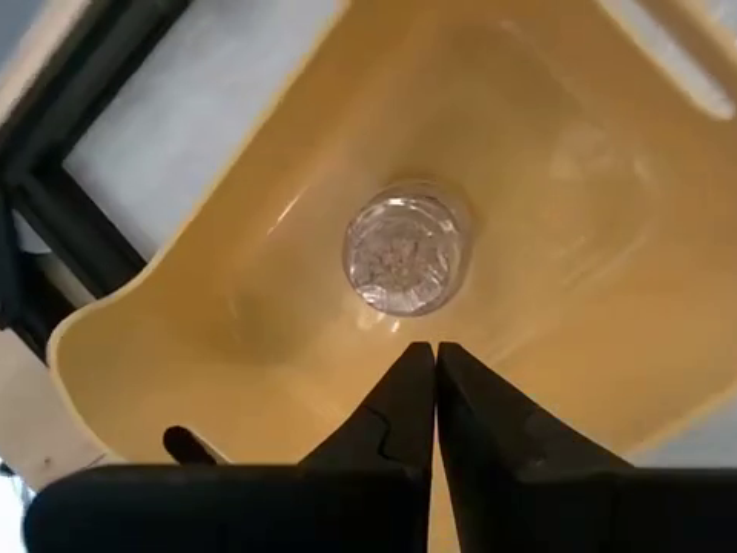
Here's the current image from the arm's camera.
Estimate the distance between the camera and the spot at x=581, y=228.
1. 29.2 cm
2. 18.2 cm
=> 2
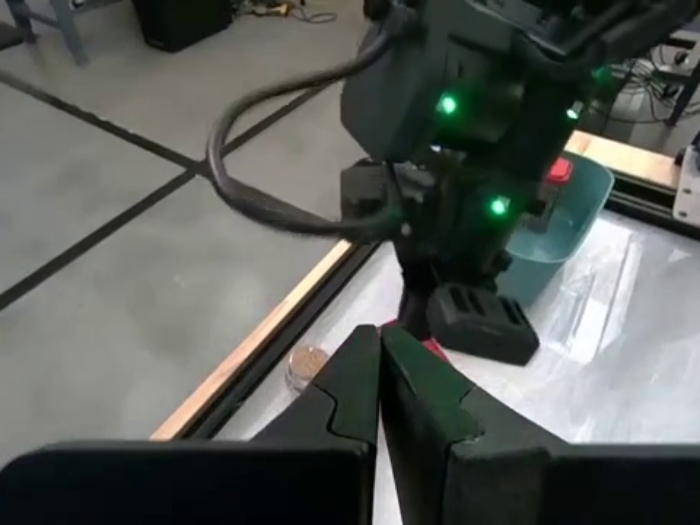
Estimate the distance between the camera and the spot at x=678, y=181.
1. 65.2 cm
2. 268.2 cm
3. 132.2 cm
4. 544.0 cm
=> 1
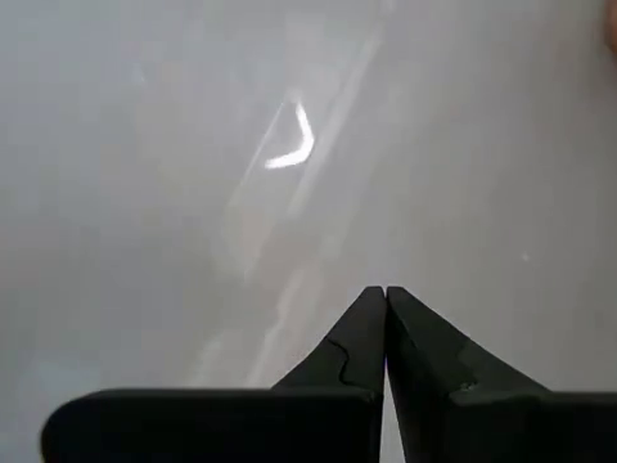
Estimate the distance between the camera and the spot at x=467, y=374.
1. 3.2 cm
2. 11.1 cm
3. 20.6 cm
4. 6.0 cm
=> 4
